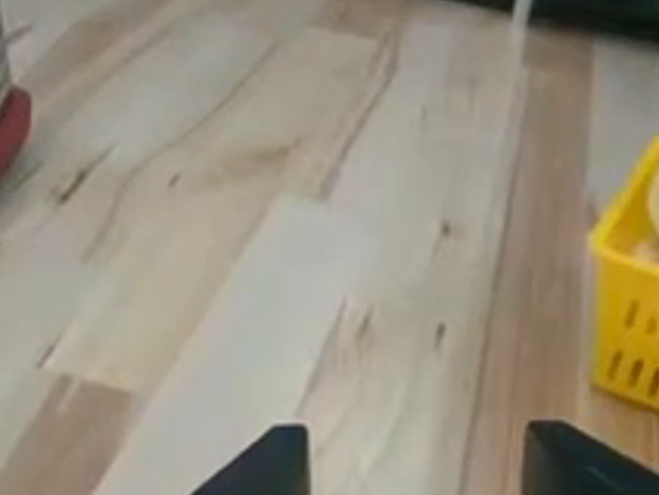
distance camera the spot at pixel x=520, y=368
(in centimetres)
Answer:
Roughly 35.3 cm
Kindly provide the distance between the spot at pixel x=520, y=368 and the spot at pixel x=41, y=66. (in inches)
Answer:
Roughly 12.1 in
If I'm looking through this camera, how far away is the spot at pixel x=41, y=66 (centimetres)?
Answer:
Roughly 52.5 cm
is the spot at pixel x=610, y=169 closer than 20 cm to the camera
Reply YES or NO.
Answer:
NO
